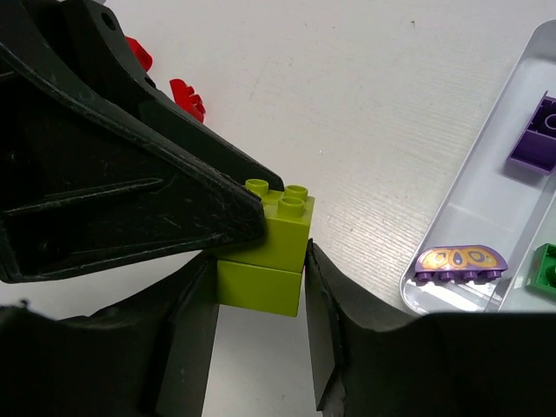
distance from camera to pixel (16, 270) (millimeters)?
105 millimeters
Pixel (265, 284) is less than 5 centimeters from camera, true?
No
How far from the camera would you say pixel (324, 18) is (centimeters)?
41.0 centimeters
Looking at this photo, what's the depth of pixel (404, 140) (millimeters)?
332 millimeters
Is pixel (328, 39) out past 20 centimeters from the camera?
Yes
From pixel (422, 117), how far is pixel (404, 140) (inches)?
1.1 inches
